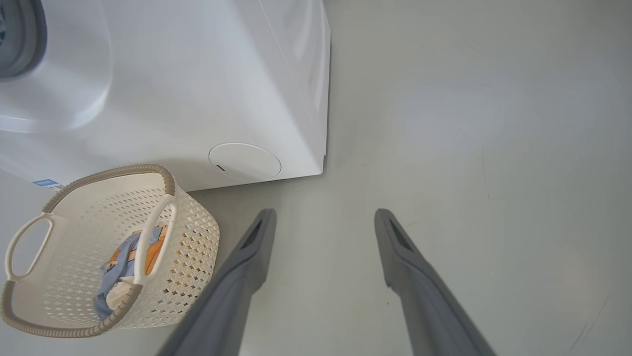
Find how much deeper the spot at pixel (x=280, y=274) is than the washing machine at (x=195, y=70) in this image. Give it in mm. 126
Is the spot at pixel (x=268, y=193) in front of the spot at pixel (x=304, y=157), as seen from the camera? No.
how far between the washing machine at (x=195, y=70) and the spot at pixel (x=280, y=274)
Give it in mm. 281
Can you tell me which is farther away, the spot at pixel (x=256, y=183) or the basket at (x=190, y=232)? spot at pixel (x=256, y=183)
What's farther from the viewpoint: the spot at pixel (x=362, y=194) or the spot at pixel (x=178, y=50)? spot at pixel (x=362, y=194)
